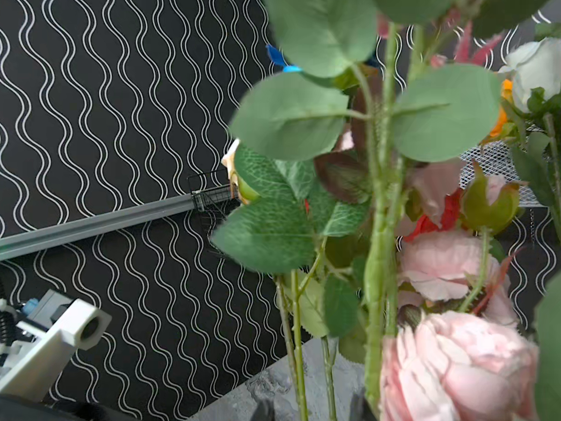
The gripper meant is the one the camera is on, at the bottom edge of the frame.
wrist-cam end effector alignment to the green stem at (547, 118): Right by 19.9 centimetres and up by 5.7 centimetres
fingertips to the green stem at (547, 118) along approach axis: 22.3 centimetres
